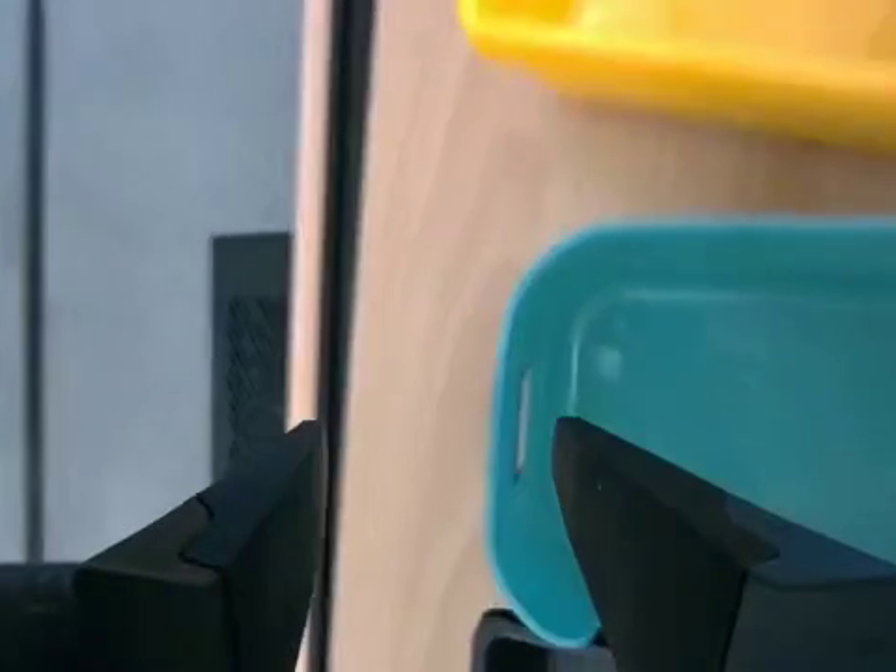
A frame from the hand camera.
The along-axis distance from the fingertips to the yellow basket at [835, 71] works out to four centimetres.
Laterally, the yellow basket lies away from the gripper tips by eight centimetres to the right.
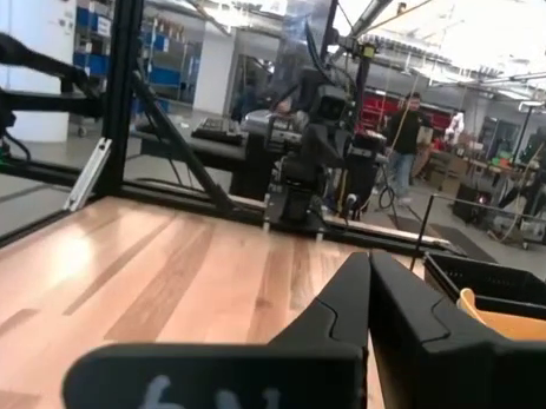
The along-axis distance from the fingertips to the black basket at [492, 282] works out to thirty-three centimetres.
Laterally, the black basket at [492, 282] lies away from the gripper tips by twenty centimetres to the right.
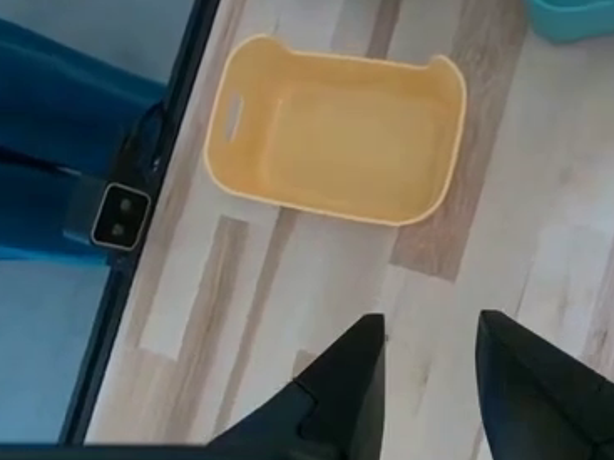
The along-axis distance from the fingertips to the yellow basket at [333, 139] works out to twenty-nine centimetres.
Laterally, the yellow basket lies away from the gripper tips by four centimetres to the left.
